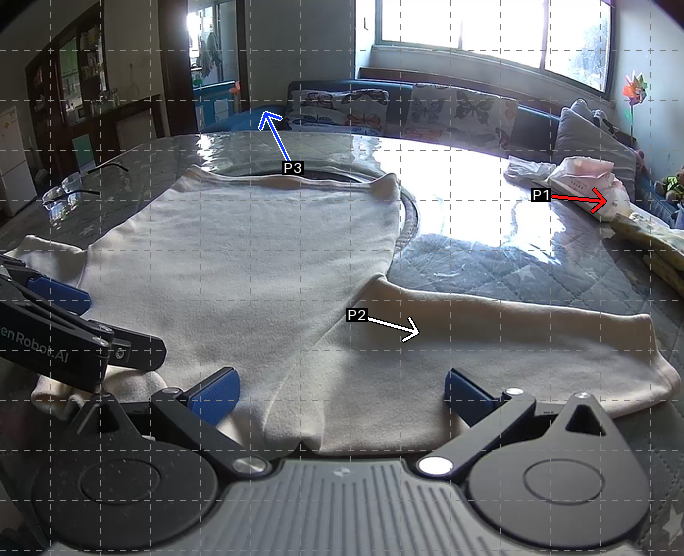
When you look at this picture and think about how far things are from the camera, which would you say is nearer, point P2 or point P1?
Point P2
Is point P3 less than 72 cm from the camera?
No
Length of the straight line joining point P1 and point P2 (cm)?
37.5 cm
